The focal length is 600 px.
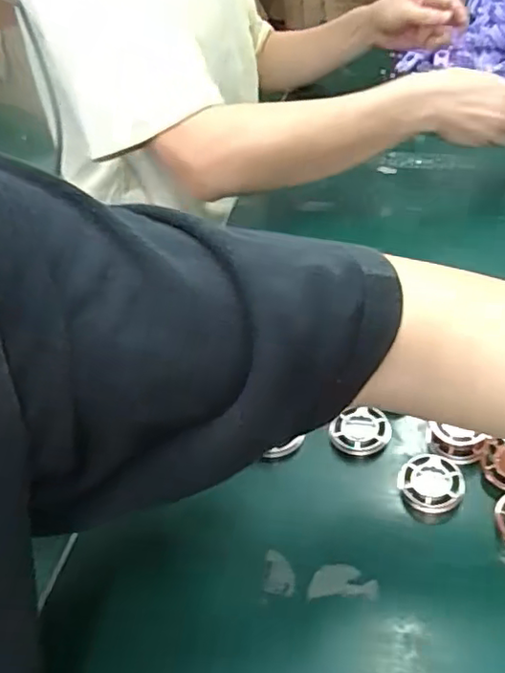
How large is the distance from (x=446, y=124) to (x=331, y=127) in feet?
0.384

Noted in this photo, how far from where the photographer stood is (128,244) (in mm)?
228

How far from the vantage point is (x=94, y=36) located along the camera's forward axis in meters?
0.872

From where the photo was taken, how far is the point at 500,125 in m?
0.575

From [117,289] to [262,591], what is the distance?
0.677 feet

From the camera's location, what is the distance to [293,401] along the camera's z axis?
0.267 meters

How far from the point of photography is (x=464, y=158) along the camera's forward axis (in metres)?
0.710

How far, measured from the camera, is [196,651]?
322 millimetres

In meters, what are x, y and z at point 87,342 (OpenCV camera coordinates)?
(-0.051, 0.001, 0.211)

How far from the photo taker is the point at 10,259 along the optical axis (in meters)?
0.195

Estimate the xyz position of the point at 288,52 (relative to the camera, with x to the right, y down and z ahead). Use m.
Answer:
(0.066, -0.451, 0.926)

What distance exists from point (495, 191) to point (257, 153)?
11.10 inches

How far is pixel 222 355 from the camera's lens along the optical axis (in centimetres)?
23.1

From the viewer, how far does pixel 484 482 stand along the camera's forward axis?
0.368 m

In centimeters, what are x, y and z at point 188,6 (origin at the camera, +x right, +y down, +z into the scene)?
(-7.0, -41.9, 76.1)
